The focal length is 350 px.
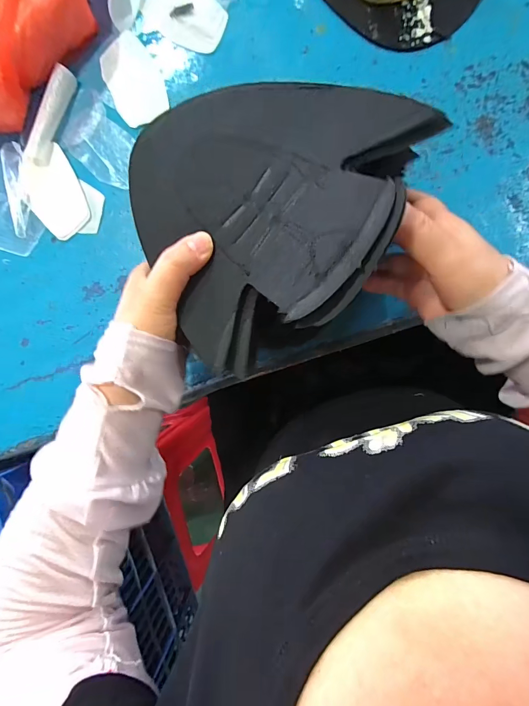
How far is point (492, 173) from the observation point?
31.7 centimetres

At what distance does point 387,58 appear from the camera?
0.33 m

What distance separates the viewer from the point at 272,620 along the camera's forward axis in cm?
16.3

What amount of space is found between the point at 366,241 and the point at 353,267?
0.049ft

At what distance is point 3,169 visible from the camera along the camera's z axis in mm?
367

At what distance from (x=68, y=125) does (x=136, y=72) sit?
0.287 ft

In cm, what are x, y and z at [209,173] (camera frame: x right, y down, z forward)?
(-3.8, -12.4, 24.3)

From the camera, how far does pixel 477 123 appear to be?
319 millimetres

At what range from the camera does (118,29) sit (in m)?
0.35

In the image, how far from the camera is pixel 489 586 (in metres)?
0.16

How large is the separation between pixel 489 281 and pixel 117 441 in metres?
0.25

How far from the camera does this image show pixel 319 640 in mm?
156

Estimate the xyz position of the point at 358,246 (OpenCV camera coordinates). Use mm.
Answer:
(51, -58, 191)

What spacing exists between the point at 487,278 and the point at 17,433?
45.7cm

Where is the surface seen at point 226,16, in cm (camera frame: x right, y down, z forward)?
(-3.7, -32.6, 34.1)

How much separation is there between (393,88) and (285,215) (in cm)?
21.7

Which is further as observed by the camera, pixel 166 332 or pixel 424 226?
pixel 166 332

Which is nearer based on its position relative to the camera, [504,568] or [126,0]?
[504,568]

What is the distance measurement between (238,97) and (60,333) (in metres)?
0.28

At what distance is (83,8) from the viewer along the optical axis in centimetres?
32.7

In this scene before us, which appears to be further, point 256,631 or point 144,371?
point 144,371

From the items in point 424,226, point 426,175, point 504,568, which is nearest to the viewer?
point 504,568

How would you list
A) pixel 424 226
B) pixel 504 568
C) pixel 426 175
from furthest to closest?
pixel 426 175 → pixel 424 226 → pixel 504 568
